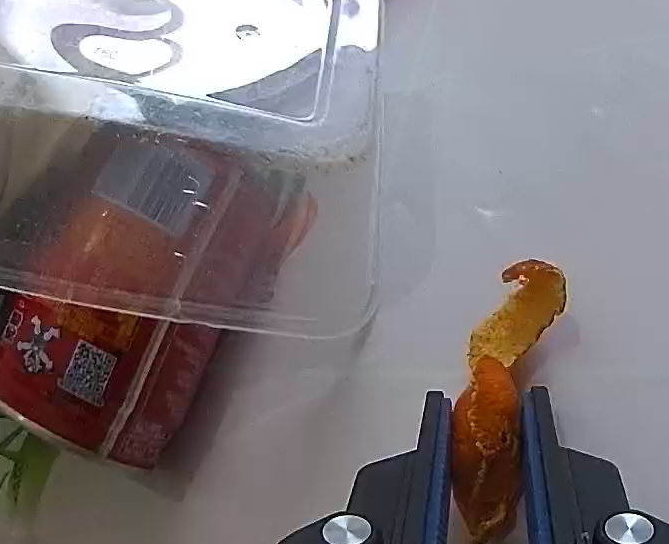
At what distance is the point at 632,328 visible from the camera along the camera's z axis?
0.338 feet

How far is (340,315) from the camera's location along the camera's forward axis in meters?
0.143

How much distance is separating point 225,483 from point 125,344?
0.041 meters

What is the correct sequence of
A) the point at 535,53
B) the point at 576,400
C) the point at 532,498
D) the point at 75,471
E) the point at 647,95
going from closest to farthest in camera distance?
1. the point at 532,498
2. the point at 576,400
3. the point at 647,95
4. the point at 535,53
5. the point at 75,471

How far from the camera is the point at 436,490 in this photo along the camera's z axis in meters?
0.085

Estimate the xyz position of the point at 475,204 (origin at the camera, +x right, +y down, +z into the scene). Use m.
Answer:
(0.032, -0.016, 0.138)

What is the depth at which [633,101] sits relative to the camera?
127 millimetres

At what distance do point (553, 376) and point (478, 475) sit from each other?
0.024 meters

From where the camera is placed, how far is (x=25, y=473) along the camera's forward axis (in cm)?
19.4

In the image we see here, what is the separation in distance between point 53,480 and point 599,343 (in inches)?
6.79

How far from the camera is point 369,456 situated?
0.122m

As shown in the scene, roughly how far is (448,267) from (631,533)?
7.7cm

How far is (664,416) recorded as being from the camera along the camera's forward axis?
0.302 ft

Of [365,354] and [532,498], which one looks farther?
[365,354]

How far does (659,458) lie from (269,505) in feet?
0.272

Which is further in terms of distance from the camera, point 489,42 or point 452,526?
point 489,42

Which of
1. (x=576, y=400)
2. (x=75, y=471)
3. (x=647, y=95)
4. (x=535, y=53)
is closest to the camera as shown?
(x=576, y=400)

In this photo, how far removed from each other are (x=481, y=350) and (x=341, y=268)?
0.046 m

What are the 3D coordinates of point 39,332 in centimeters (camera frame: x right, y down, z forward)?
(-7.6, 1.5, 14.3)

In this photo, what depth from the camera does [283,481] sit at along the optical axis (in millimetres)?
131

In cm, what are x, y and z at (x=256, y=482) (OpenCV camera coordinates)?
(-2.0, 4.7, 13.5)

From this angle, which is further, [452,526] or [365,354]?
[365,354]

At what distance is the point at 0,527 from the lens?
190 mm
